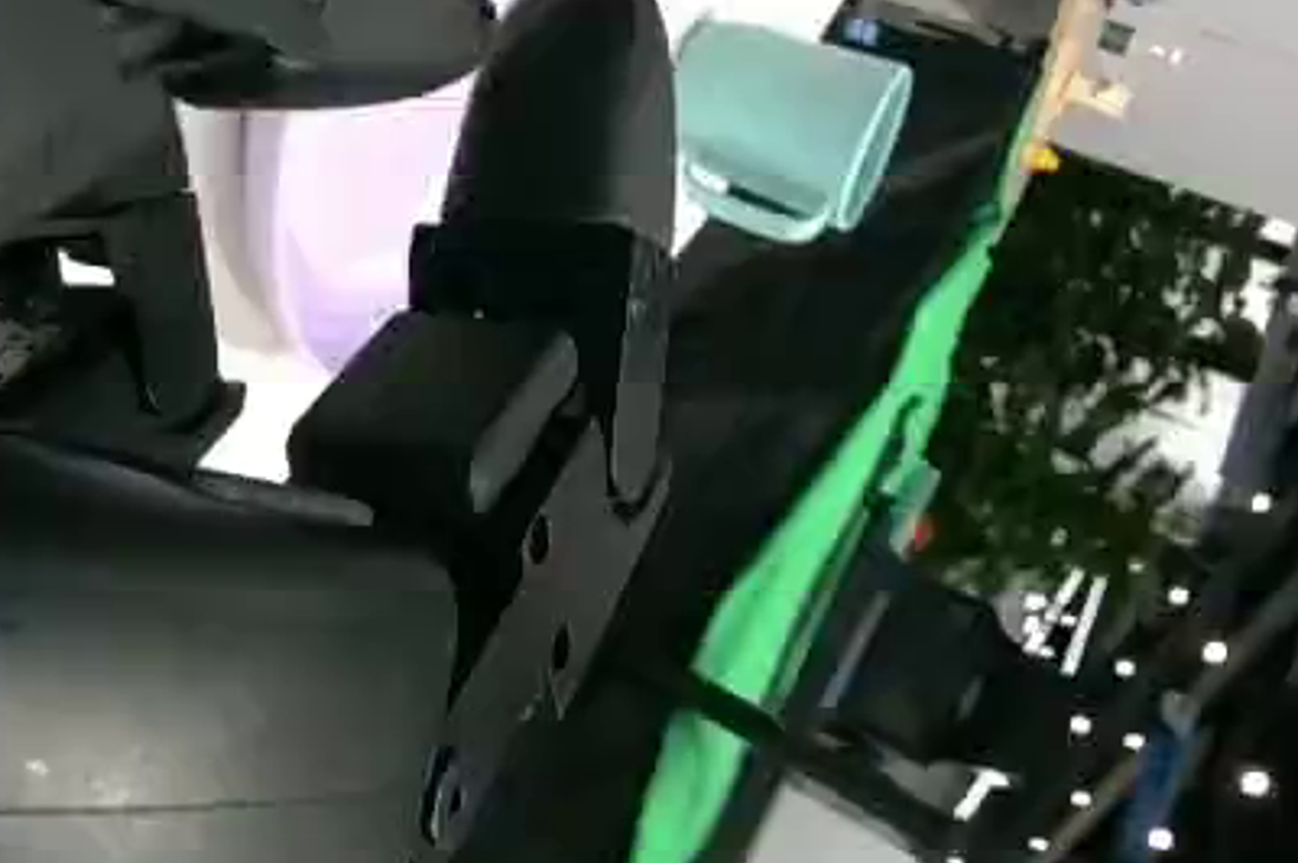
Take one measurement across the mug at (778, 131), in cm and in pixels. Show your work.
Real size ≈ 9.3 cm
Endpoints: (752, 234), (802, 39)
Size in pixels = sqrt((802 - 752)^2 + (234 - 39)^2) = 201 px
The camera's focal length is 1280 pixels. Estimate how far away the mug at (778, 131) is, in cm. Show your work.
Distance = focal length * real size / size in pixels = 1280 * 9.3 / 201 = 59.2 cm
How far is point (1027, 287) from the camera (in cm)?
426.0
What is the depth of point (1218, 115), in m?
2.486
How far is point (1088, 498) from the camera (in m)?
4.568
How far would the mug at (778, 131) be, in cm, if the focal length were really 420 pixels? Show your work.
Distance = focal length * real size / size in pixels = 420 * 9.3 / 201 = 19.4 cm
